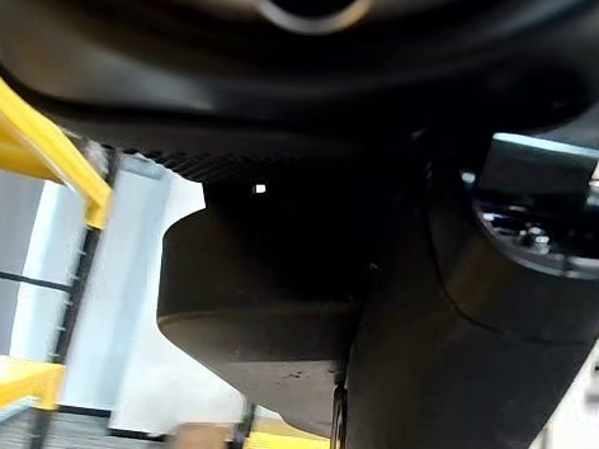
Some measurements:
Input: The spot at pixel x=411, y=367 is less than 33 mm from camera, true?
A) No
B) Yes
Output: A
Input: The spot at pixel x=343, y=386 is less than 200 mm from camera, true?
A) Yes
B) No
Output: A
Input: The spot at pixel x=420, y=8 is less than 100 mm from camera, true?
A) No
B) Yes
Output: B
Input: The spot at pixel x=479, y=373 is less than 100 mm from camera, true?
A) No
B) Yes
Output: B
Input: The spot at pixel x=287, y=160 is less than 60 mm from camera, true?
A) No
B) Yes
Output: A
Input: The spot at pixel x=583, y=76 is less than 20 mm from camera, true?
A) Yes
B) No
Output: B
